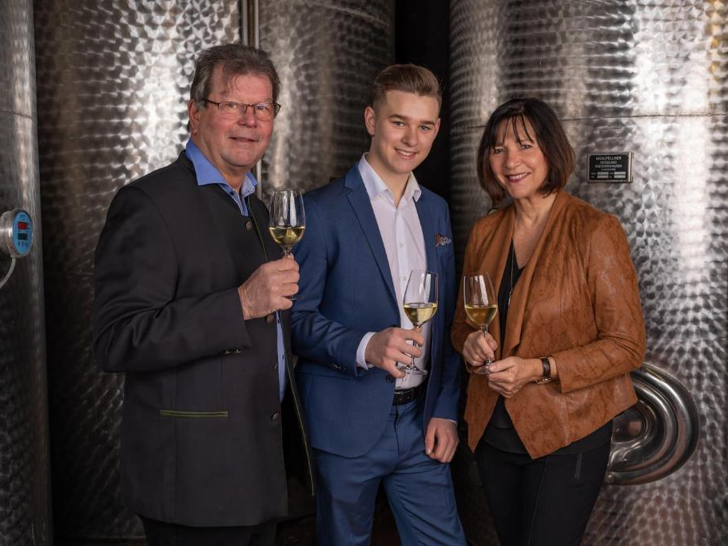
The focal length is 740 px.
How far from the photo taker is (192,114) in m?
2.04

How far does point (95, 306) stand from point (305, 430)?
0.69m

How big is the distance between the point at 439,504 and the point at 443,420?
0.27 m

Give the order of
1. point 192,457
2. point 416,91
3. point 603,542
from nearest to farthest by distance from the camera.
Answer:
point 192,457
point 416,91
point 603,542

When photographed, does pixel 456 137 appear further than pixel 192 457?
Yes

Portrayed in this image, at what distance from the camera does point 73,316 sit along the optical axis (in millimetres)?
3345

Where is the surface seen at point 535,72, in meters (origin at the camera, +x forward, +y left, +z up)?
(3.04, -0.71, 0.83)

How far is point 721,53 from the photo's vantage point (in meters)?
2.79

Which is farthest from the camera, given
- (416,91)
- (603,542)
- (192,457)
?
(603,542)

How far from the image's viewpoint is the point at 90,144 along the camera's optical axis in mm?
3280

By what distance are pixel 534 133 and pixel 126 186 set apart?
45.9 inches

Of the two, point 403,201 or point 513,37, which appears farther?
point 513,37

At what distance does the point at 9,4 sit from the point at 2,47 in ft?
0.53

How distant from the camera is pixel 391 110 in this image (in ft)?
7.54

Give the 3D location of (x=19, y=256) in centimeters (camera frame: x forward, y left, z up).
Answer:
(236, 109, 5)

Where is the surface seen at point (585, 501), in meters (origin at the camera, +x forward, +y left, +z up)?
(2.10, -0.64, -0.66)

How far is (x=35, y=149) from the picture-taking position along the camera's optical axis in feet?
8.95

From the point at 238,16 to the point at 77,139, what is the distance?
0.90 meters

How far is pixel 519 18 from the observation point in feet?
10.0

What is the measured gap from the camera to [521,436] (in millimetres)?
2069

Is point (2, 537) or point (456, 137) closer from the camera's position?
point (2, 537)

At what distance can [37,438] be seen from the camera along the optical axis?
8.88 feet

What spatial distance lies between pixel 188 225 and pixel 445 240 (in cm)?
93
